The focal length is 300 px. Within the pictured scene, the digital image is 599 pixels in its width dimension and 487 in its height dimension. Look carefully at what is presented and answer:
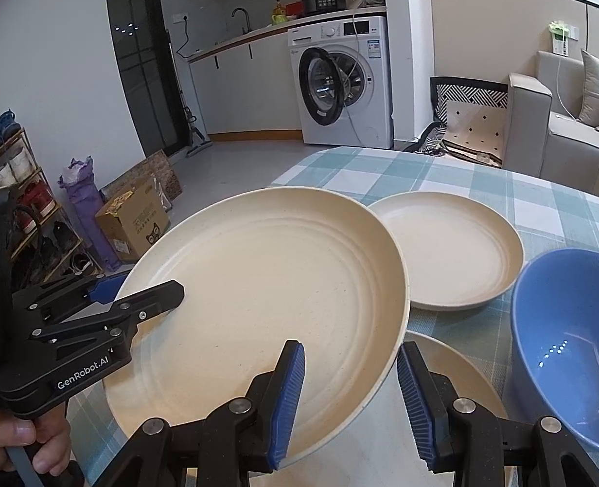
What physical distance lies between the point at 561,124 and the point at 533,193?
1.14 m

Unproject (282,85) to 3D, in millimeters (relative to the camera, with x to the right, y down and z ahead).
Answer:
(-157, -1121, 1919)

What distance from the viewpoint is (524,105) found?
88.7 centimetres

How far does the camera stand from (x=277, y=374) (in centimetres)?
9.4

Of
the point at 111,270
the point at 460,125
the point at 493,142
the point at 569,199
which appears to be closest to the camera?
the point at 569,199

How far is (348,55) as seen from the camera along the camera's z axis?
142.2cm

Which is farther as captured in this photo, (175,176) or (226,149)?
(226,149)

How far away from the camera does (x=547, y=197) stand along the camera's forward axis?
0.36 metres

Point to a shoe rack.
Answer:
(30,238)

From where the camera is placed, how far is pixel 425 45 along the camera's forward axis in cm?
141.0

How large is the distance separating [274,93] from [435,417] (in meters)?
2.26

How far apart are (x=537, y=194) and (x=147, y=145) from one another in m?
2.64

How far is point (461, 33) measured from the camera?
1.38 metres

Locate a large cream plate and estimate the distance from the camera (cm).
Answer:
(262, 300), 18.3 cm

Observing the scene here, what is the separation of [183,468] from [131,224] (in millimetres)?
1386

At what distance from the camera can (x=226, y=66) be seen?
6.726 feet

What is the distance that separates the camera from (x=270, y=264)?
202 millimetres

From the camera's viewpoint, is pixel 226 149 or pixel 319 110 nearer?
pixel 319 110

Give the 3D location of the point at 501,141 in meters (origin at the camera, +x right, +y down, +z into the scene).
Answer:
(1.297, -0.728, 1.578)
